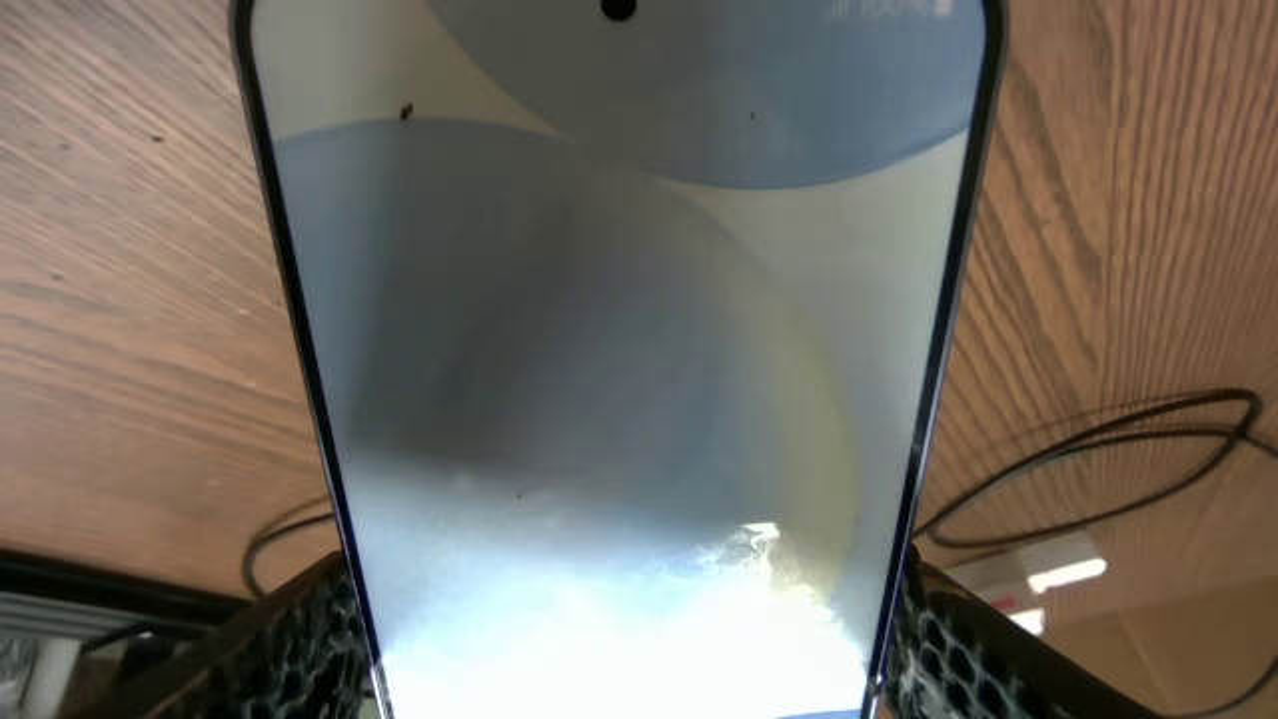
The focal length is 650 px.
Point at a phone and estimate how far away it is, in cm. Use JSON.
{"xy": [624, 198], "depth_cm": 6.5}
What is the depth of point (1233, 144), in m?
0.200
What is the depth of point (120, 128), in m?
0.153
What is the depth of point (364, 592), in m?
0.083
